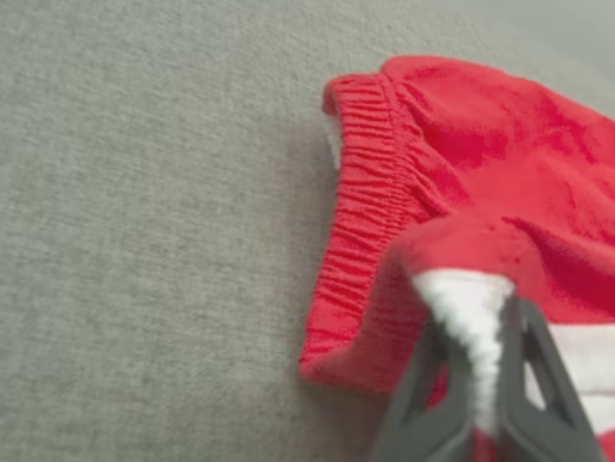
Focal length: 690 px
Prompt: depth from camera for pixel (581, 210)
Response: About 223 millimeters

Prompt: So which is further, pixel (456, 47) or pixel (293, 235)?
Response: Pixel (456, 47)

Prompt: Distance from camera to pixel (318, 426): does it exceed 400 millimeters? Write 1 for yes and 0 for no.
Response: 0

Prompt: distance camera pixel (407, 10)
Response: About 333 millimeters

Prompt: What's the straight distance from pixel (315, 276) over to pixel (456, 47)?
Response: About 185 millimeters

Prompt: Report the depth value at pixel (118, 148).
Response: About 195 millimeters

Prompt: How far does pixel (318, 426) sit from pixel (118, 148)?
Response: About 87 millimeters

Prompt: Give the 3D distance separating pixel (581, 210) and pixel (407, 10).
Response: About 153 millimeters

